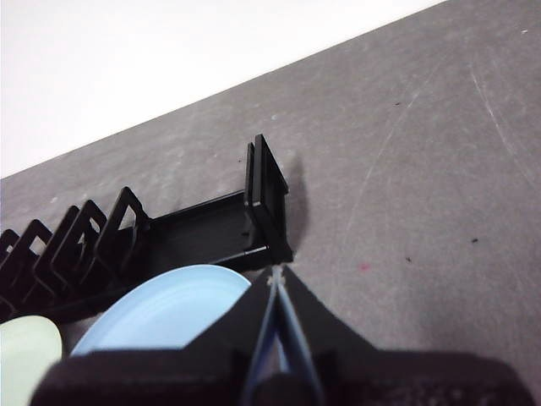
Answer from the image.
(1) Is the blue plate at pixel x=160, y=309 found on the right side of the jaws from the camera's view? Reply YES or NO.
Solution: NO
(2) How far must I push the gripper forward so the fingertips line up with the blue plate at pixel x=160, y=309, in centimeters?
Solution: 19.9 centimeters
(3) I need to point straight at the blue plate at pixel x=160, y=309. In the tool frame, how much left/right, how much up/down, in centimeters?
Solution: left by 11.5 centimeters, down by 16.4 centimeters
